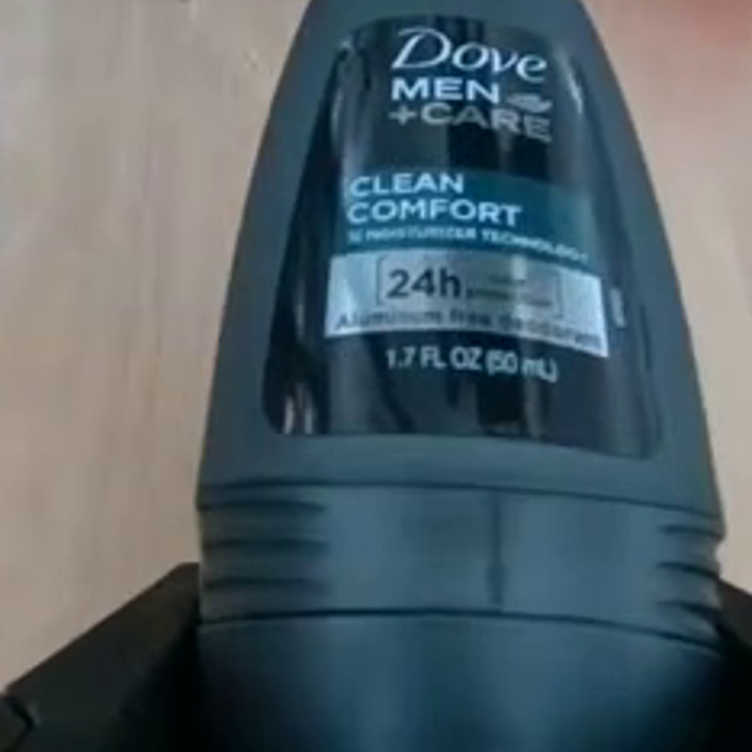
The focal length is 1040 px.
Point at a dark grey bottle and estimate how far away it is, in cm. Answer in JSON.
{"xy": [461, 506], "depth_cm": 7.6}
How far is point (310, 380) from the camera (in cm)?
8.1
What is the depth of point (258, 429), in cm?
8.1
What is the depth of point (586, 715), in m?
0.075
